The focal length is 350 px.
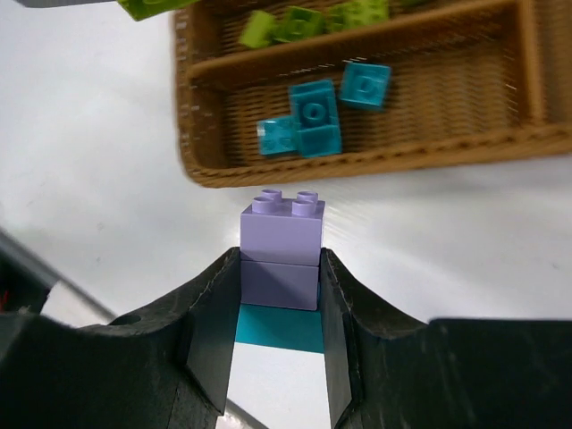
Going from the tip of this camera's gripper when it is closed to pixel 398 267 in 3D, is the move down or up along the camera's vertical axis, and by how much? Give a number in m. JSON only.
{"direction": "down", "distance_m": 0.029}

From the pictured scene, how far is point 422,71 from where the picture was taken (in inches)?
11.46

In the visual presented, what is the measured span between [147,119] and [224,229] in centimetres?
16.4

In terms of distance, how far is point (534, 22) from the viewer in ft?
0.718

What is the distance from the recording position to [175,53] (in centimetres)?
31.3

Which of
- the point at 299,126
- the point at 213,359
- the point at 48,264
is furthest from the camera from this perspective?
the point at 48,264

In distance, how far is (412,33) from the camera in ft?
0.860

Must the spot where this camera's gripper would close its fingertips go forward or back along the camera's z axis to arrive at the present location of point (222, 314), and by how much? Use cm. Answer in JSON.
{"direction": "back", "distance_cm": 4.5}

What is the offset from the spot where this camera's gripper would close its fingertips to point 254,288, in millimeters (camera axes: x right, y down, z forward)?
(-10, 12, -10)

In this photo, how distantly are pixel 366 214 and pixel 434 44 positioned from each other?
0.485 feet

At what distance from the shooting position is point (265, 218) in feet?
0.433

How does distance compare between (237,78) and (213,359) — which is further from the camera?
(237,78)

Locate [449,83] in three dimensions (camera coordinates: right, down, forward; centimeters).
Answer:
(12.7, -10.5, 28.4)

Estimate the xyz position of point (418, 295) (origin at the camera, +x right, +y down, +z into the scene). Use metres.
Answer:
(0.105, 0.069, 0.293)

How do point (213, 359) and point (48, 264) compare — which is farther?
point (48, 264)

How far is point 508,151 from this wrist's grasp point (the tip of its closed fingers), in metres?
0.168

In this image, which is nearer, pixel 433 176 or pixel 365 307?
pixel 365 307

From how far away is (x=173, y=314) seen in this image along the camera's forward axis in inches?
3.10

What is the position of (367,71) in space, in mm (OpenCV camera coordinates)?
(61, -115, 284)

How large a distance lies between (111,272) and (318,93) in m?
0.320

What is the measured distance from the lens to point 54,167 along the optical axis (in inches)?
17.91

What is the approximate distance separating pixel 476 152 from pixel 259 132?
178 millimetres

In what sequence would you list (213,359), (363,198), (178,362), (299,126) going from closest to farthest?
(178,362) < (213,359) < (299,126) < (363,198)

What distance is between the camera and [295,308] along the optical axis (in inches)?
5.48

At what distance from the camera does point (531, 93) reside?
0.218 m

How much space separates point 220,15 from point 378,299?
35.1cm

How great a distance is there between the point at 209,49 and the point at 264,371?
0.317 metres
